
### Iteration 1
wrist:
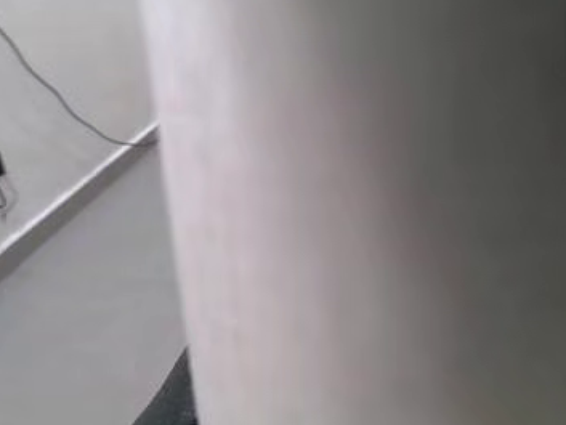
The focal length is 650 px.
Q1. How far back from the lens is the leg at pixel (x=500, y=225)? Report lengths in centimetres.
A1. 5.3 cm

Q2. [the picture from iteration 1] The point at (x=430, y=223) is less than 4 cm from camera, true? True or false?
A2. false


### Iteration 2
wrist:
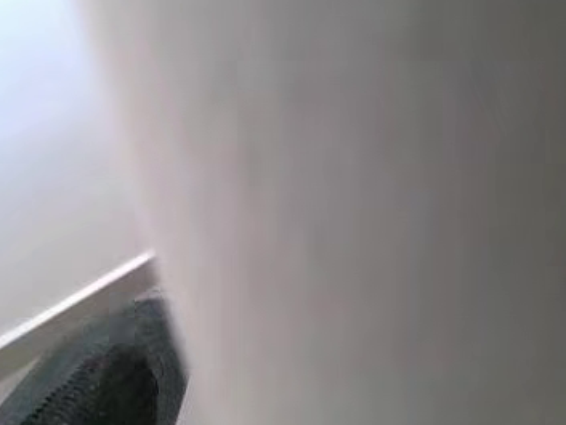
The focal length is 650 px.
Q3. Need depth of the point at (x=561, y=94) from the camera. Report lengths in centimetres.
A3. 4.1 cm

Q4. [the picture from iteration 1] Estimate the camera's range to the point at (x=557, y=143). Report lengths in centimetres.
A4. 5.2 cm

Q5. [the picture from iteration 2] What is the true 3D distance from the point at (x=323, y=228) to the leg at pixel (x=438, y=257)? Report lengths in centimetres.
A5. 0.9 cm

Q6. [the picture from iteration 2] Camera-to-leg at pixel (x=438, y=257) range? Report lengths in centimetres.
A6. 4.4 cm

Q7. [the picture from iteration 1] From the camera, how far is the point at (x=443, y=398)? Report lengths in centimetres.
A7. 5.6 cm

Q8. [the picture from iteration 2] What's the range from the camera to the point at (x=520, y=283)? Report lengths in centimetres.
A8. 4.4 cm

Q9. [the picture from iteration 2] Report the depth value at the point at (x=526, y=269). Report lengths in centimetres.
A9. 4.3 cm

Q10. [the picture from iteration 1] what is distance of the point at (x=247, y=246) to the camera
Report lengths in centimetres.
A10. 5.9 cm

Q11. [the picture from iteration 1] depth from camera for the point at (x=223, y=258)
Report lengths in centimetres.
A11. 6.1 cm

